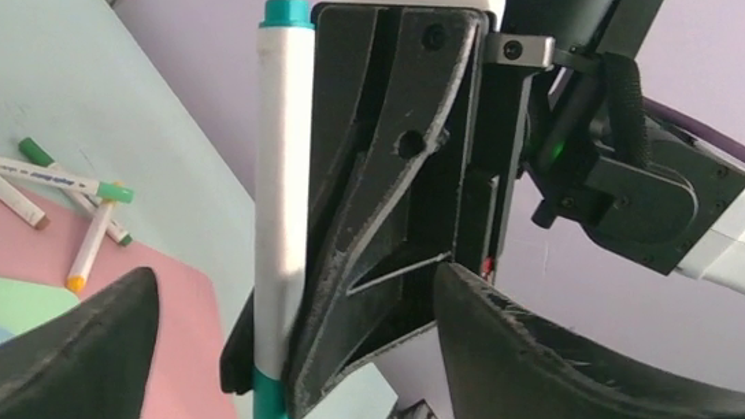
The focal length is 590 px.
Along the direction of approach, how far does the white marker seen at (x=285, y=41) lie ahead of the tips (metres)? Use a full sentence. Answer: Measured along the approach axis, the fingertips are short of the white marker seen at (x=285, y=41) by 0.029 m.
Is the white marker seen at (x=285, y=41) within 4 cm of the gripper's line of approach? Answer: no
